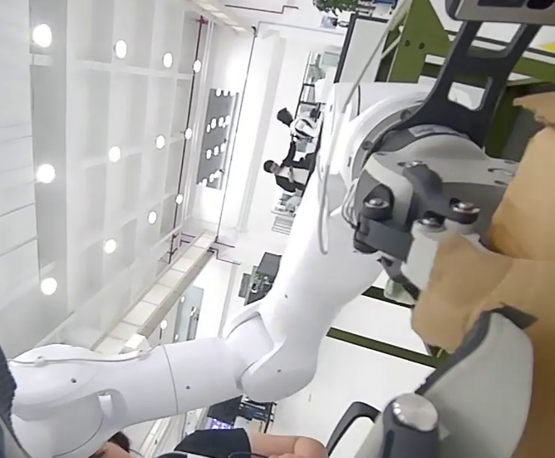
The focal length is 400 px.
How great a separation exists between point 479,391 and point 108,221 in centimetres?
541.9

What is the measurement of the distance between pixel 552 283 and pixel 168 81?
20.453 ft

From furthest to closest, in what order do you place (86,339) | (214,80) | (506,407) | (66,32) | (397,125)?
(214,80), (86,339), (66,32), (397,125), (506,407)

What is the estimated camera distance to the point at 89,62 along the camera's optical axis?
14.100 feet

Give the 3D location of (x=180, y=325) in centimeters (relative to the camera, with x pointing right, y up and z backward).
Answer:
(-157.0, -150.6, -615.3)

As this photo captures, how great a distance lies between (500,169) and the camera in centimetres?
19.3

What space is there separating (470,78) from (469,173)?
6.2cm

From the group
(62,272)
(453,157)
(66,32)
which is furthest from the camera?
(62,272)

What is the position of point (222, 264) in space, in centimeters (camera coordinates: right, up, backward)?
(-90.7, -53.0, -634.9)

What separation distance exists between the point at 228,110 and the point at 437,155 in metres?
6.384

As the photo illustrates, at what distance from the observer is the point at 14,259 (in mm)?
3832

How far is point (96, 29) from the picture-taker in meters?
4.345

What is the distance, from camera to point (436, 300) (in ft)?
0.440

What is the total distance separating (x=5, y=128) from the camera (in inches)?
140.81

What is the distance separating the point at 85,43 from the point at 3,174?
1679mm

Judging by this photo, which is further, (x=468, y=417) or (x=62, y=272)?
(x=62, y=272)

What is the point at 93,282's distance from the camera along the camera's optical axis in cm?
493.1

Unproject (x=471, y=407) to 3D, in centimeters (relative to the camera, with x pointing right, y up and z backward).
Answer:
(4.1, -3.7, -8.5)

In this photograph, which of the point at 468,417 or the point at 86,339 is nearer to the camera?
the point at 468,417

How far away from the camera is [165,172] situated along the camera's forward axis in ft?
19.871

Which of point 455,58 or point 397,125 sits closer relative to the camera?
point 455,58

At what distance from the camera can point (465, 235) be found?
0.494 feet

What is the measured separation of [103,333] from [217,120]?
367.0cm
